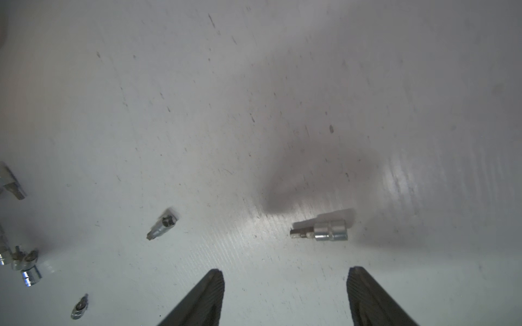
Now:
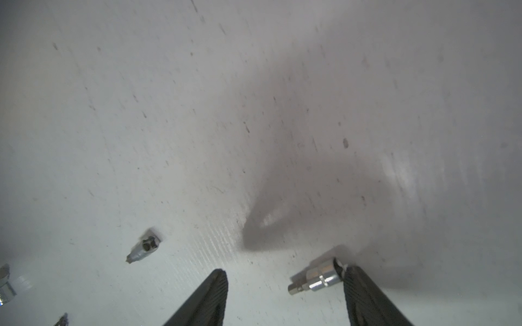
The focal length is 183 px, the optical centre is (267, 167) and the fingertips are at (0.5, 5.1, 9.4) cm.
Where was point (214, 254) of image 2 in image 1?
[223, 230]
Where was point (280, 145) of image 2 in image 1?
[280, 132]
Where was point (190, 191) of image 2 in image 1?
[204, 174]
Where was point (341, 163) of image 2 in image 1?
[328, 145]
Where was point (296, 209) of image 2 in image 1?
[292, 186]
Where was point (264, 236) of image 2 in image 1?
[266, 210]
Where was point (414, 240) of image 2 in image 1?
[390, 209]
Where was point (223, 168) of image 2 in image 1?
[232, 152]
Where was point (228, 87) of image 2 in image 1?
[237, 86]
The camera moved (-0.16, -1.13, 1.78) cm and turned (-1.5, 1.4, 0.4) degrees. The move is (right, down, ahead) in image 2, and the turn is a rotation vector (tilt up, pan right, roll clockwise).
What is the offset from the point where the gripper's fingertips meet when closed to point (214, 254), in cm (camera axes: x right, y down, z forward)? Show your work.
Match in image 1: (223, 230)
Lens distortion: small
With the camera's turn undone = (223, 230) rotated by (1.5, -1.4, -0.4) degrees = (219, 225)
Shift in y = 225 − 254 = -29 px
Pixels from centre = 225 − 167 = 58 px
Depth = (focal length × move down − pixels from centre × move ahead) ÷ shift = (183 × (-1.13) − 58 × 1.78) ÷ (-29) = (-206.79 − 103.24) ÷ (-29) = -310.03 ÷ (-29) = 10.7 cm
Right of the camera ≈ -3.1 cm
Down from the camera ≈ 4.7 cm
Offset = (right, down, depth) − fingertips = (-3.1, 4.7, 10.7) − (0.5, 5.1, 9.4) = (-3.6, -0.4, 1.3) cm
Between the fingers? maybe
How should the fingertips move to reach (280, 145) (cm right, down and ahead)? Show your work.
Match in image 1: (280, 132)
Lens distortion: small
With the camera's turn undone = (280, 132) rotated by (1.5, -1.4, -0.4) degrees = (275, 127)
Shift in y = 127 − 145 = -18 px
Pixels from centre = 127 − 167 = -40 px
Depth = (focal length × move down − pixels from centre × move ahead) ÷ shift = (183 × (-1.13) − (-40) × 1.78) ÷ (-18) = (-206.79 − (-71.2)) ÷ (-18) = -135.59 ÷ (-18) = 7.5 cm
Right of the camera = (x − centre x) × depth ÷ focal length = (280 − 267) × 7.5 ÷ 183 = 0.5 cm
Down from the camera = (y − centre y) × depth ÷ focal length = (145 − 167) × 7.5 ÷ 183 = -0.9 cm
Offset = (right, down, depth) − fingertips = (0.5, -0.9, 7.5) − (0.5, 5.1, 9.4) = (0.0, -6.0, -1.9) cm
Between the fingers? no
